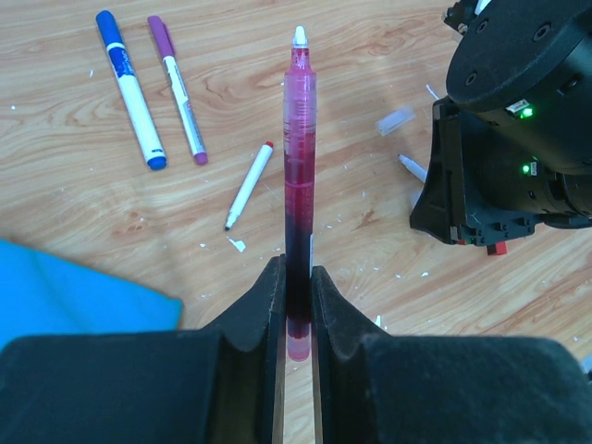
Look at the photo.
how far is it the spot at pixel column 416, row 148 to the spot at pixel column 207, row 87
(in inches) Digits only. 8.0
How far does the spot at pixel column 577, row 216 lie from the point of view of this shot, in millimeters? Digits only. 208
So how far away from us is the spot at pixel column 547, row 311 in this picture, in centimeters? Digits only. 34.0
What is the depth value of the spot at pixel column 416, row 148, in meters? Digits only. 0.351
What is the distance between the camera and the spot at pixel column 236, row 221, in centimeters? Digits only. 29.8
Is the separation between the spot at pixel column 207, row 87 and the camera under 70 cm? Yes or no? Yes.
